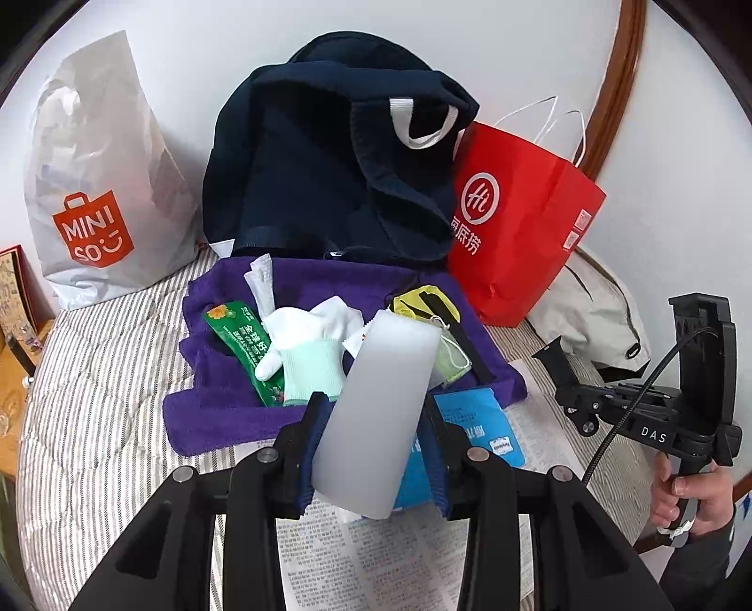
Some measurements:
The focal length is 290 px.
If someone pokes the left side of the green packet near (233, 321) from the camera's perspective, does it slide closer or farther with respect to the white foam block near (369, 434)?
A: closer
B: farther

A

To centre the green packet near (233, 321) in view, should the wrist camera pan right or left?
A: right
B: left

B

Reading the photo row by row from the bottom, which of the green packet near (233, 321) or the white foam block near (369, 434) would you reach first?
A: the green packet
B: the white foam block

B

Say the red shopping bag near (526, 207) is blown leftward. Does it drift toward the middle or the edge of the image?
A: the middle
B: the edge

A

